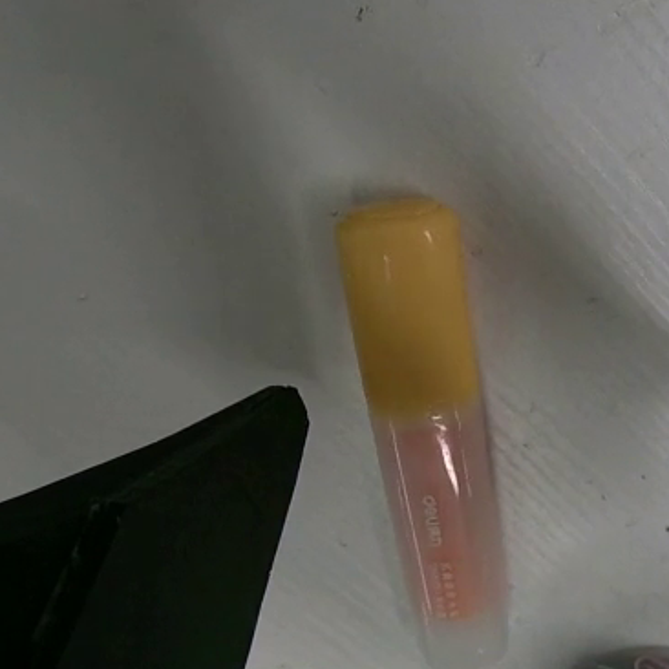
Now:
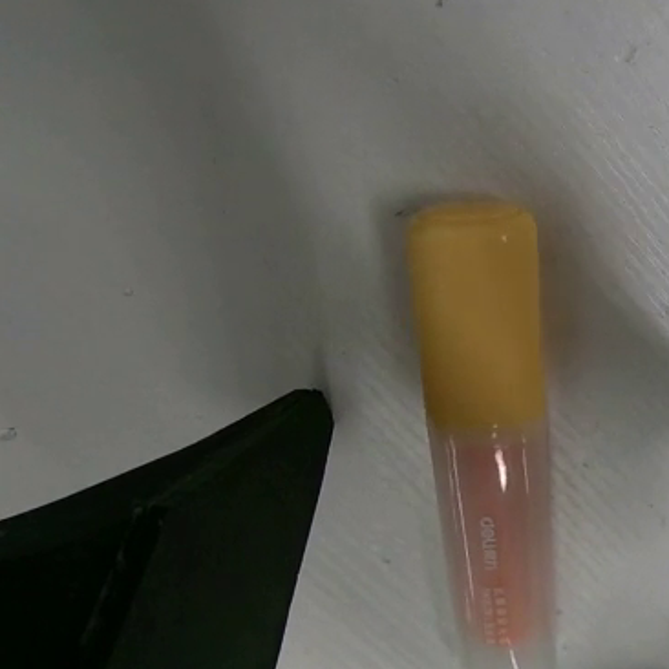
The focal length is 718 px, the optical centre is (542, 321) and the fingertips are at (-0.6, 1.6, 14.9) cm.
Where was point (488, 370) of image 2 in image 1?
[421, 357]
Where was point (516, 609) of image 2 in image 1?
[464, 583]
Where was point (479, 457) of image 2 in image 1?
[418, 440]
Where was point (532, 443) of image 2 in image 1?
[468, 425]
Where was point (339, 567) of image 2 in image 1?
[298, 552]
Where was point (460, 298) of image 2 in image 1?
[389, 290]
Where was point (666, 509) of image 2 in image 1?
[607, 485]
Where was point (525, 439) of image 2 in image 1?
[460, 422]
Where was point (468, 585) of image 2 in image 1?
[416, 562]
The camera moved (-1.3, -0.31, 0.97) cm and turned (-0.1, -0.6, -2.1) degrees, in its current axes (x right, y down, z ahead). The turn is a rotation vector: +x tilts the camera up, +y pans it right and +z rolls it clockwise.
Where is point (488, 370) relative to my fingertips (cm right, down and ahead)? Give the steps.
Same point in image 1: (421, 357)
Lens distortion: small
Corrected for the turn = (421, 357) rotated by (0.1, 0.6, 2.1) degrees = (428, 351)
Parallax in x = 428 - 488 = -60 px
Pixels from centre = 428 - 542 = -114 px
Depth = (focal length * move right - pixels from centre * move ahead) / parallax = (718 * (-1.3) - (-114) * 0.97) / (-60) = (-933.4 - (-110.58)) / (-60) = -822.82 / (-60) = 13.7 cm
Right of the camera = (x - centre x) * depth / focal length = (488 - 542) * 13.7 / 718 = -1.0 cm
Down from the camera = (y - centre y) * depth / focal length = (370 - 321) * 13.7 / 718 = 0.9 cm
Offset = (right, down, depth) - fingertips = (-1.0, 0.9, 13.7) - (-0.6, 1.6, 14.9) = (-0.4, -0.7, -1.2) cm
Between the fingers? maybe
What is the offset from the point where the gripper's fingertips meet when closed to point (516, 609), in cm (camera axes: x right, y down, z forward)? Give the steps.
Same point in image 1: (464, 583)
Lens distortion: small
Corrected for the turn = (464, 583) rotated by (0.1, 0.6, 2.1) degrees = (462, 578)
Parallax in x = 462 - 516 = -54 px
Pixels from centre = 462 - 542 = -80 px
Depth = (focal length * move right - pixels from centre * move ahead) / parallax = (718 * (-1.3) - (-80) * 0.97) / (-54) = (-933.4 - (-77.6)) / (-54) = -855.8 / (-54) = 15.8 cm
Right of the camera = (x - centre x) * depth / focal length = (516 - 542) * 15.8 / 718 = -0.6 cm
Down from the camera = (y - centre y) * depth / focal length = (609 - 321) * 15.8 / 718 = 6.3 cm
Offset = (right, down, depth) - fingertips = (-0.6, 6.3, 15.8) - (-0.6, 1.6, 14.9) = (0.0, 4.7, 0.9) cm
Between the fingers? no
